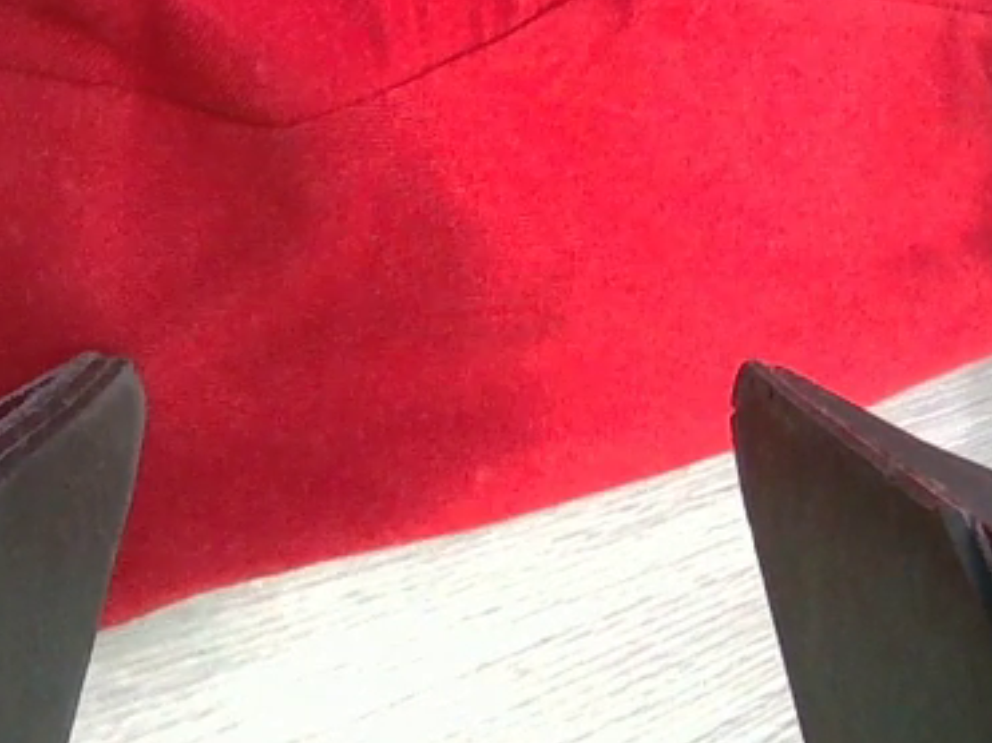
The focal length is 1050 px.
What's the straight-line gap from fingertip to the red cloth located at column 445, row 36? A rough figure will do.
Answer:
Approximately 6 centimeters.
